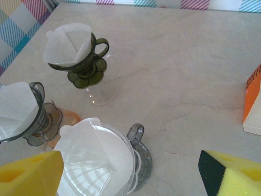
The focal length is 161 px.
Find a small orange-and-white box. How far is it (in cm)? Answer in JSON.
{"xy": [253, 102], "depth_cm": 30.3}
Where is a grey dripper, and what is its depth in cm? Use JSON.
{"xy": [38, 118], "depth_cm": 27.1}
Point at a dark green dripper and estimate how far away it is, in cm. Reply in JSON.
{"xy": [85, 65], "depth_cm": 31.5}
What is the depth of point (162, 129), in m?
0.376
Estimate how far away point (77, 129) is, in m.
0.216
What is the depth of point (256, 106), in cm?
29.5
